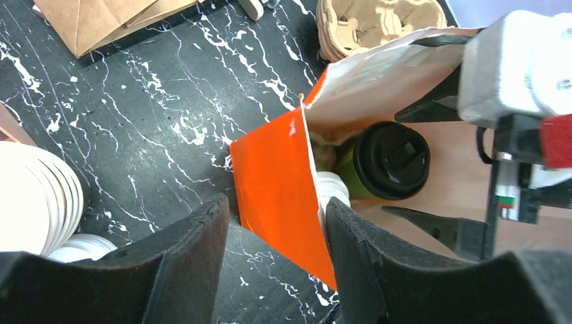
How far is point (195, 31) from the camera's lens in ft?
1.208

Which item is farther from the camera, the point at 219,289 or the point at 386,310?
the point at 219,289

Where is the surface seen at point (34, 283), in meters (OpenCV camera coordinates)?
(-0.030, 0.015, 0.035)

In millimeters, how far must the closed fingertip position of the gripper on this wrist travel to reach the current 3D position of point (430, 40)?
135

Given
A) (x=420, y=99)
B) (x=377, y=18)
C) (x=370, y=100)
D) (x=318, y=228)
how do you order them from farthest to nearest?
(x=377, y=18) → (x=370, y=100) → (x=420, y=99) → (x=318, y=228)

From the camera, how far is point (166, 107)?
1.159ft

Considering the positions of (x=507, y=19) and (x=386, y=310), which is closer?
(x=386, y=310)

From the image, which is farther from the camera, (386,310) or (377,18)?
(377,18)

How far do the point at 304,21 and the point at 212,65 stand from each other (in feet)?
0.519

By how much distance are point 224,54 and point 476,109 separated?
0.328 metres

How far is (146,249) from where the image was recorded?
7.8cm

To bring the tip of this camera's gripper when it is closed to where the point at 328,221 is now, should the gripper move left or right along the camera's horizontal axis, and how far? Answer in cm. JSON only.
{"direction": "right", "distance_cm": 2.4}

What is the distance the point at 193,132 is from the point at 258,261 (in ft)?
0.623

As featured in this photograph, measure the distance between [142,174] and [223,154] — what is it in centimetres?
9.9

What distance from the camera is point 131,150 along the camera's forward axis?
337 millimetres

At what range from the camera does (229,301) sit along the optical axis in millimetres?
376

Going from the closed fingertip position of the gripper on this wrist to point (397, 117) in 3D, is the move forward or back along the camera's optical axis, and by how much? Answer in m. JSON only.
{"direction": "forward", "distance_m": 0.123}

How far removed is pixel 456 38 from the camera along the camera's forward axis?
0.178 m

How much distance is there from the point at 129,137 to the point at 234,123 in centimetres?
12.7

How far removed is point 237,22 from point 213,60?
0.065m

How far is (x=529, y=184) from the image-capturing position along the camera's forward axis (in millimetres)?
146

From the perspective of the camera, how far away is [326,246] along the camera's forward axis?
138mm

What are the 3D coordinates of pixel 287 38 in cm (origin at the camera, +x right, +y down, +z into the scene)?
(0.9, -18.2, 41.7)

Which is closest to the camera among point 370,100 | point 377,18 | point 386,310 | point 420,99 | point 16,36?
point 386,310

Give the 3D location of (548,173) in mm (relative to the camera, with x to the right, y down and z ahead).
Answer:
(136, 5, 146)

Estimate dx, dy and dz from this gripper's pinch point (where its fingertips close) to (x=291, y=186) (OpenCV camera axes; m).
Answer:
(0.009, -0.004, 0.028)

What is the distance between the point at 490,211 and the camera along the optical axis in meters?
0.151
